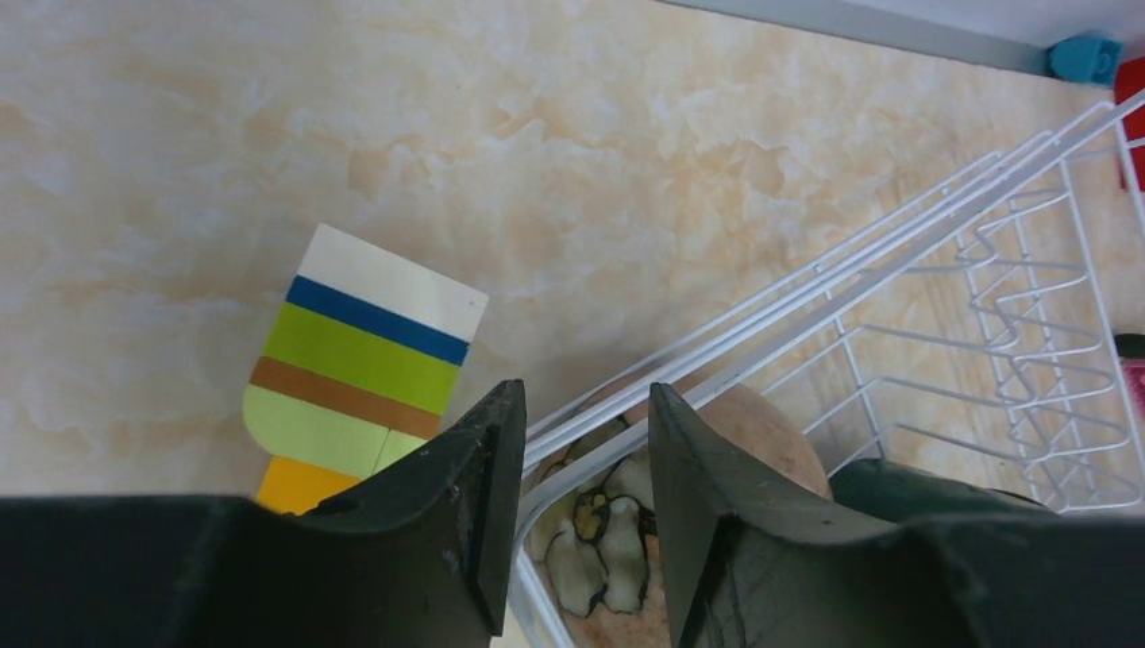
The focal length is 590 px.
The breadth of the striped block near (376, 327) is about 6.2 cm.
